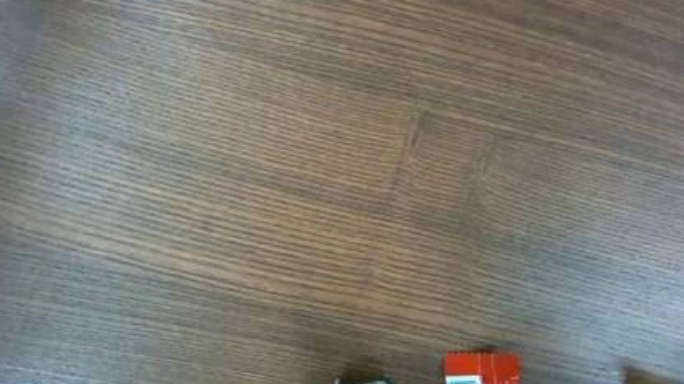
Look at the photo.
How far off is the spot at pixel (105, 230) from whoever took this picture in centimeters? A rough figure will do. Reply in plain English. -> It's roughly 22 centimeters from the lens.
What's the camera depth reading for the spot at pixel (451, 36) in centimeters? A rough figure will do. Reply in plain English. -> About 24 centimeters from the camera.
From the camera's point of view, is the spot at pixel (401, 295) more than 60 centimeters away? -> no
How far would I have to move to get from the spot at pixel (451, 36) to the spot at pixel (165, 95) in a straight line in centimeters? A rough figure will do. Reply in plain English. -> About 13 centimeters apart.
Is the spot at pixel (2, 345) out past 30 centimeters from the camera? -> no
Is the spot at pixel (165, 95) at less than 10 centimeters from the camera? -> no
